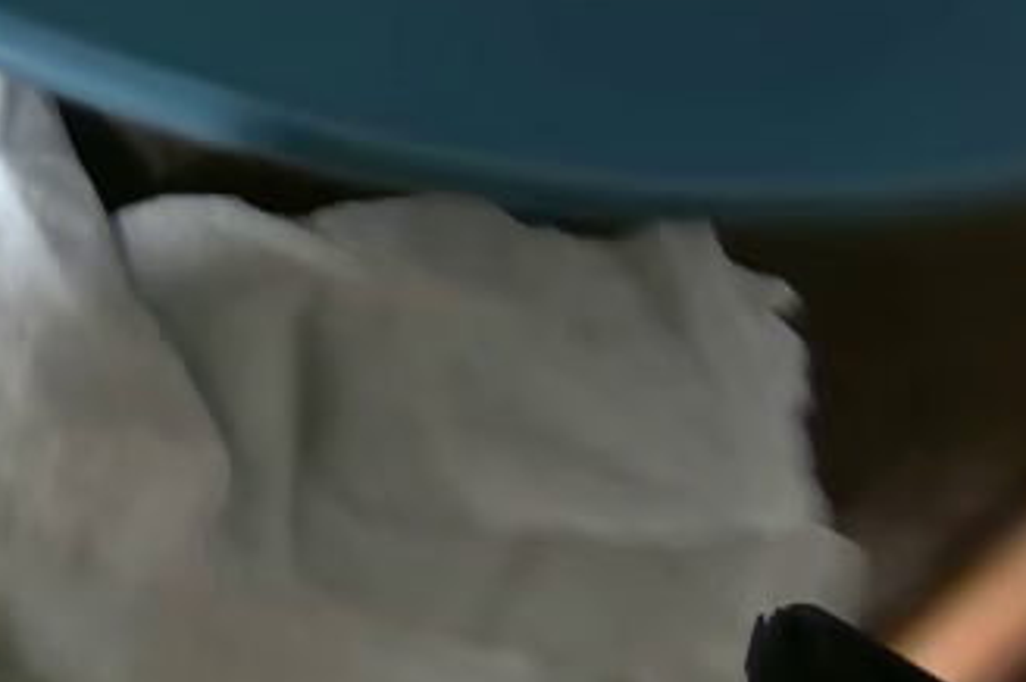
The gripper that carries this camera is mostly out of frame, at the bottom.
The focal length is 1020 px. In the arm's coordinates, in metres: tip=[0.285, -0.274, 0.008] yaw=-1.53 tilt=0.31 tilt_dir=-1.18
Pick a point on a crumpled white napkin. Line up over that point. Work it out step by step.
Crumpled white napkin: at (298, 464)
Spot straight below the gripper: (355, 658)
Offset right in the image ≈ -0.004 m
Offset up in the image ≈ 0.018 m
Image right, in the arm's axes = (cos(yaw), sin(yaw)) = (cos(-1.53), sin(-1.53)) = (0.041, -0.999)
Image up, in the arm's axes = (-sin(yaw), cos(yaw)) = (0.999, 0.041)
Move = offset right × image right + offset up × image up = -0.004 × (0.041, -0.999) + 0.018 × (0.999, 0.041) = (0.018, 0.005) m
Target = tip + move = (0.285, -0.274) + (0.018, 0.005) = (0.303, -0.269) m
Length of the move = √(0.018² + 0.005²) = 0.019 m
Lined up to begin with (within 0.02 m)? 0.019 < 0.02, so yes
